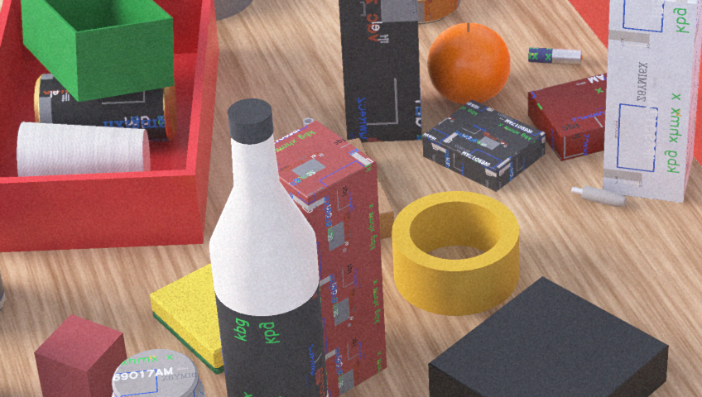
### Which is nearer in depth, the block seen at (79,359) or the box seen at (571,116)?
1) the block 2) the box
1)

### Tell me the distance from the viewpoint to the battery seen at (555,55).
1) 3.7 ft 2) 6.1 ft
2)

### When you look at this photo, can you tell me which of the two, pixel (606,323) or pixel (699,132), is positioned farther away from the camera that took it?
1) pixel (606,323) 2) pixel (699,132)
2)

### If you measured straight from pixel (603,31) to the box seen at (571,116) with a ruler, what would you get?
1) 1.5 ft 2) 0.4 ft 3) 0.7 ft
1)

### Distance from the block seen at (79,359) to the battery seen at (555,55)?
1) 2.0 ft 2) 0.3 ft 3) 0.5 ft 4) 1.0 ft
1)

